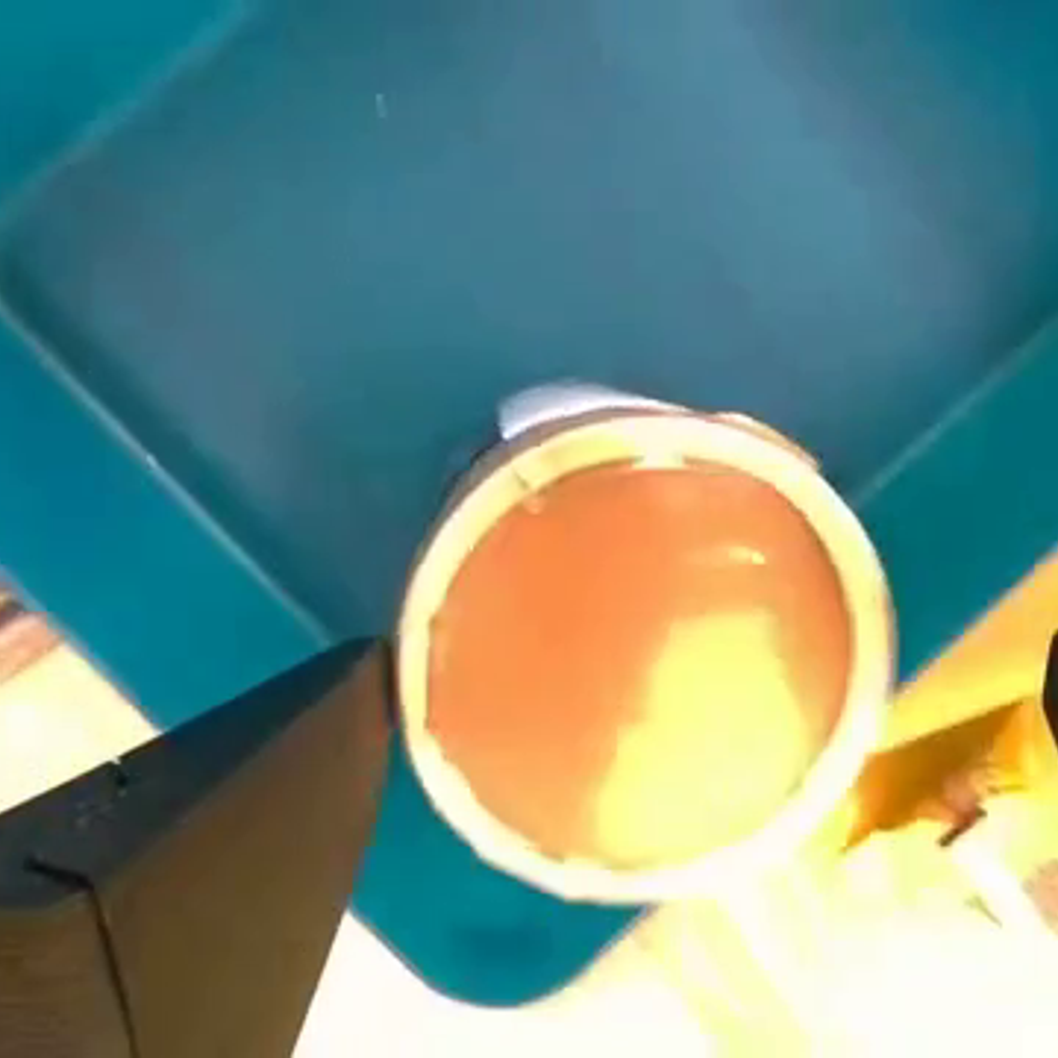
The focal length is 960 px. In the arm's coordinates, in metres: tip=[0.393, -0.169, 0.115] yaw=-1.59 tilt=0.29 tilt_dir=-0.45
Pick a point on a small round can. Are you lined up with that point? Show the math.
Small round can: pixel (645, 692)
Where the gripper would land: (747, 684)
Offset right in the picture ≈ -0.012 m
Offset up in the picture ≈ 0.000 m
Picture right, in the arm's axes = (cos(yaw), sin(yaw)) = (cos(-1.59), sin(-1.59)) = (-0.019, -1.000)
Picture up, in the arm's axes = (-sin(yaw), cos(yaw)) = (1.000, -0.019)
Move = offset right × picture right + offset up × picture up = -0.012 × (-0.019, -1.000) + 0.000 × (1.000, -0.019) = (0.000, 0.012) m
Target = tip + move = (0.393, -0.169) + (0.000, 0.012) = (0.393, -0.157) m
Length of the move = √(0.000² + 0.012²) = 0.012 m
Lined up (within 0.02 m)? 0.012 < 0.02, so yes
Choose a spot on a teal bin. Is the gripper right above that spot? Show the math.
Teal bin: pixel (598, 265)
Where the gripper would land: (747, 684)
Offset right in the picture ≈ -0.010 m
Offset up in the picture ≈ 0.065 m
Picture right, in the arm's axes = (cos(yaw), sin(yaw)) = (cos(-1.59), sin(-1.59)) = (-0.019, -1.000)
Picture up, in the arm's axes = (-sin(yaw), cos(yaw)) = (1.000, -0.019)
Move = offset right × picture right + offset up × picture up = -0.010 × (-0.019, -1.000) + 0.065 × (1.000, -0.019) = (0.065, 0.009) m
Target = tip + move = (0.393, -0.169) + (0.065, 0.009) = (0.458, -0.160) m
Length of the move = √(0.065² + 0.009²) = 0.066 m
Lined up (within 0.02 m)? 0.066 ≥ 0.02, so no
